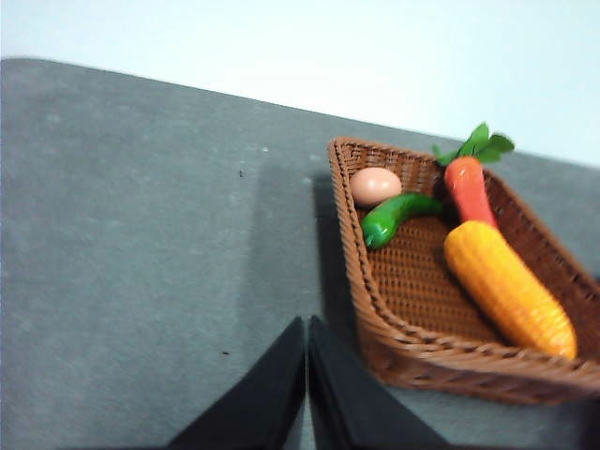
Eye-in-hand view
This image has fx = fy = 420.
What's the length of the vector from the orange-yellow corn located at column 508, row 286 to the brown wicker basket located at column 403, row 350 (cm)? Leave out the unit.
13.7
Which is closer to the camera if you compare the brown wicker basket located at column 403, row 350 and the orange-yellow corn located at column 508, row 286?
brown wicker basket
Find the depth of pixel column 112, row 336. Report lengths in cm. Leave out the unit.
25.6
